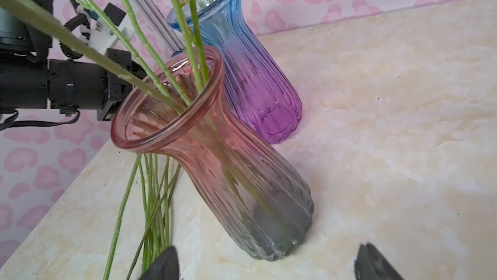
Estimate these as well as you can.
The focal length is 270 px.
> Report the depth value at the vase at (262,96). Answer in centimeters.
38cm
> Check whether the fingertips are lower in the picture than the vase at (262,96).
yes
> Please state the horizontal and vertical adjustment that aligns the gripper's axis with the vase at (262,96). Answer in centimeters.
1cm left / 7cm down
